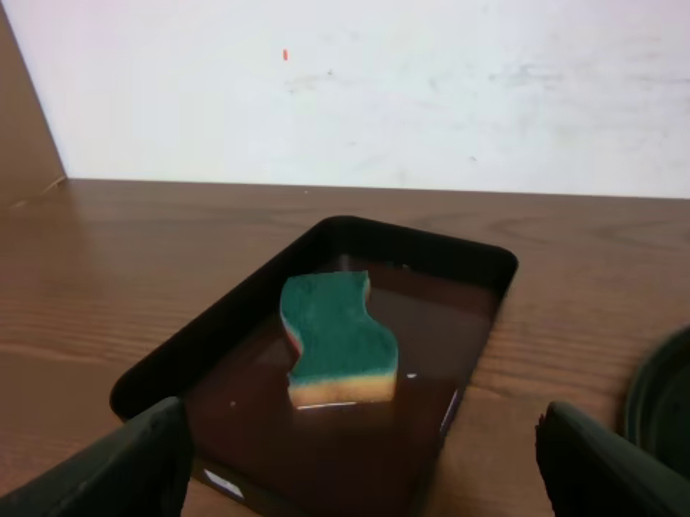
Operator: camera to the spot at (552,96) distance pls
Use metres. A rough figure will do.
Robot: Around 0.51 m.
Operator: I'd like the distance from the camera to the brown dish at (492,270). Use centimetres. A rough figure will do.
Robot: Approximately 39 cm.
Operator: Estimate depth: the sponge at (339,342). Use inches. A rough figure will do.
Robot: Its depth is about 13 in.
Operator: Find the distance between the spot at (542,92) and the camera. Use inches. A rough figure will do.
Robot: Maybe 20 in.
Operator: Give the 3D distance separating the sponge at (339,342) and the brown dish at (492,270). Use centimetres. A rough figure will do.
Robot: approx 15 cm
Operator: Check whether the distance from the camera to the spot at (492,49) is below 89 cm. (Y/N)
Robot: Y.
